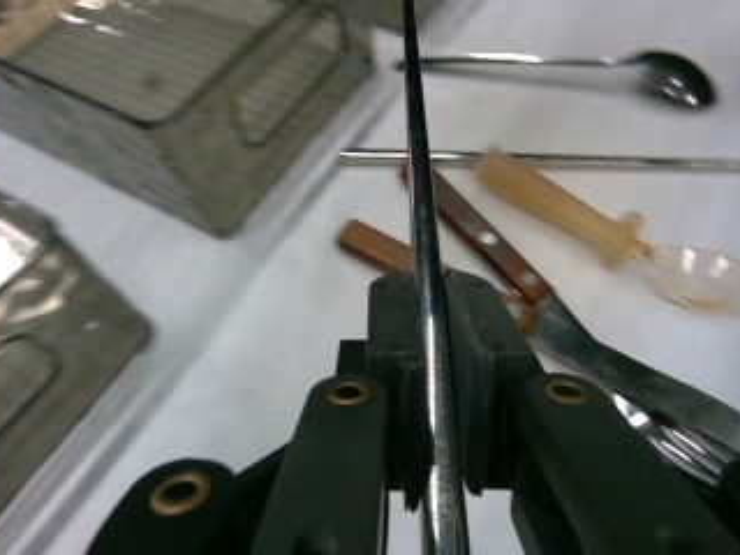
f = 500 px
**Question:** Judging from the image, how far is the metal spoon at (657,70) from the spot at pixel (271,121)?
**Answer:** 20.9 cm.

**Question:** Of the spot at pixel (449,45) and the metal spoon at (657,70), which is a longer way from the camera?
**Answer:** The spot at pixel (449,45).

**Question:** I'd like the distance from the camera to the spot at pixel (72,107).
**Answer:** 22.0 cm.

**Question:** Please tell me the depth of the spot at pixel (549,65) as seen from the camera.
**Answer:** 29.4 cm.

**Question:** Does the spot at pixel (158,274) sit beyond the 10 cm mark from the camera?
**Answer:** Yes.

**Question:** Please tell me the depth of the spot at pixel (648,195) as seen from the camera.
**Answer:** 23.8 cm.

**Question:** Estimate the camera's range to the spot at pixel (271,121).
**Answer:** 24.1 cm.

